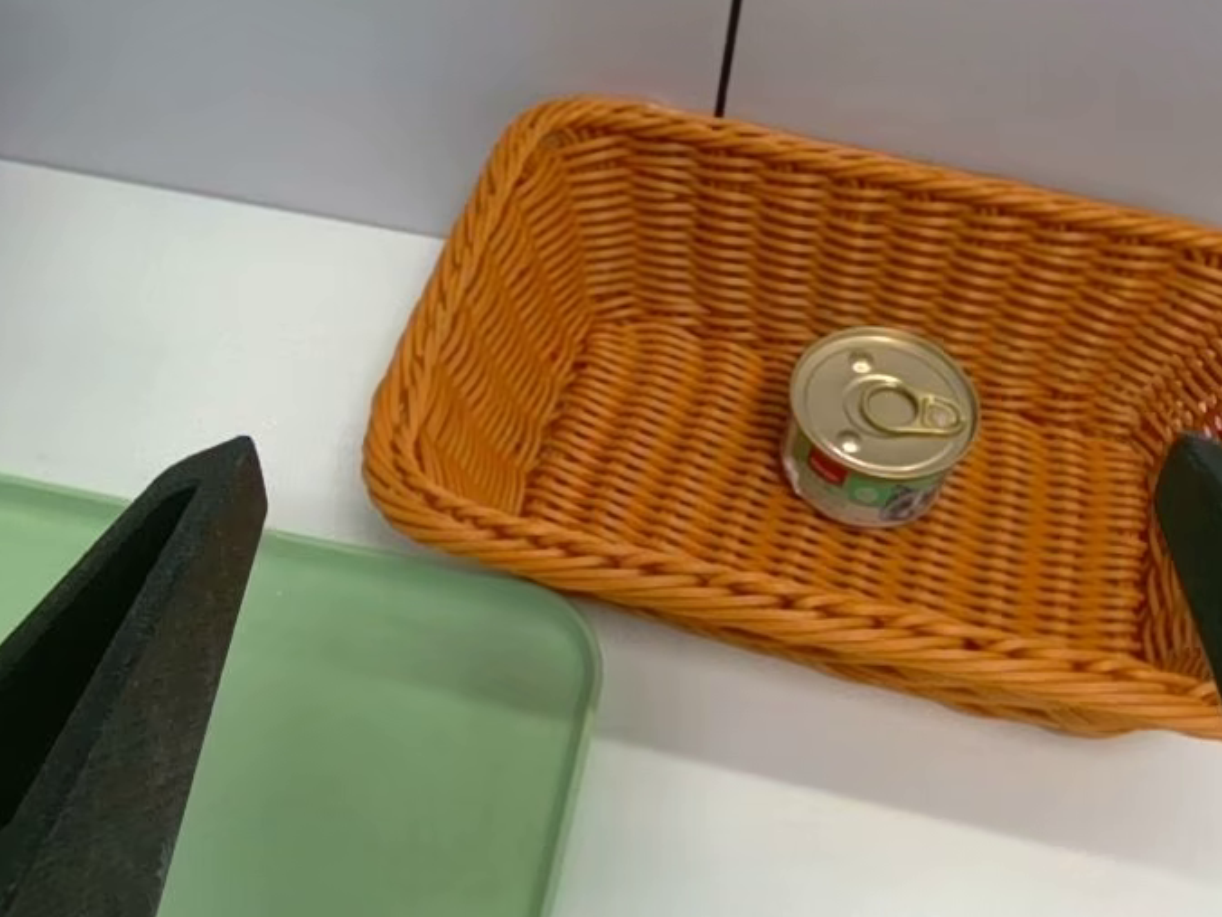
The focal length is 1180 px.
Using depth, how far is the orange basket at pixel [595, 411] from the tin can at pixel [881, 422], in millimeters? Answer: Straight line: 108 mm.
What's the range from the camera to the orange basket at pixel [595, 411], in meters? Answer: Depth: 0.450 m.
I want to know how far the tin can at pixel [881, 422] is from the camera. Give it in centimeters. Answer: The depth is 41.0 cm.
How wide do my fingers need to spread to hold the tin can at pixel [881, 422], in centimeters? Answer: About 6.5 cm across.
